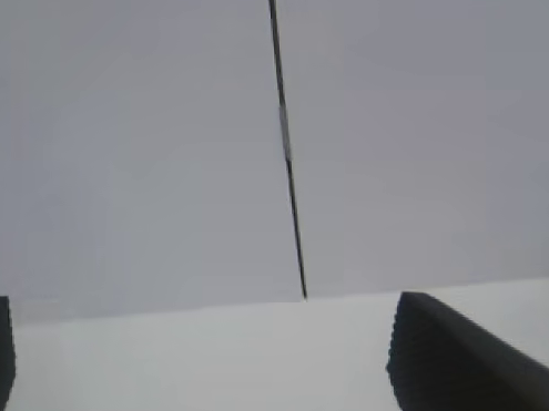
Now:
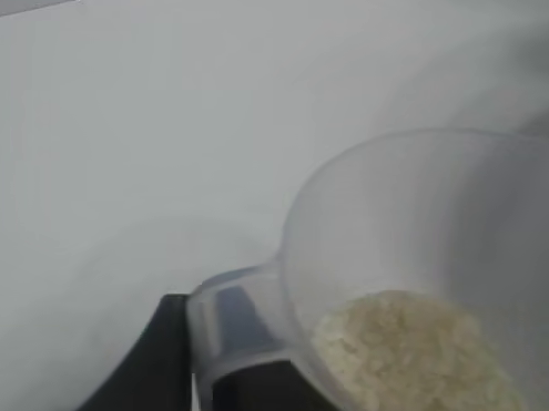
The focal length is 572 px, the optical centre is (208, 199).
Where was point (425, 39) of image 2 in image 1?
out of view
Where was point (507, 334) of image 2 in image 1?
out of view
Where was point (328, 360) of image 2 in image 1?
out of view
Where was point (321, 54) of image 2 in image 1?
hidden
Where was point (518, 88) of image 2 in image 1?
out of view
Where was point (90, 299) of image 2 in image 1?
out of view
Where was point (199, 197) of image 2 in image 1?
out of view
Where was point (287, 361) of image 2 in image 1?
on the gripper
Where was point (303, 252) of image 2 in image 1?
out of view
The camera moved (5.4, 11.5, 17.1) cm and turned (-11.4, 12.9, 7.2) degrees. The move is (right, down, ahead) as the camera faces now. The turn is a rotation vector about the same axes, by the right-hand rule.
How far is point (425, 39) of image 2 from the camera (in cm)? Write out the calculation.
Match in image 1: out of view, so can't triangulate
Estimated depth ≈ 28.3 cm
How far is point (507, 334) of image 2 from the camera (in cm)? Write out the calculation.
Match in image 1: out of view, so can't triangulate
Estimated depth ≈ 17.6 cm
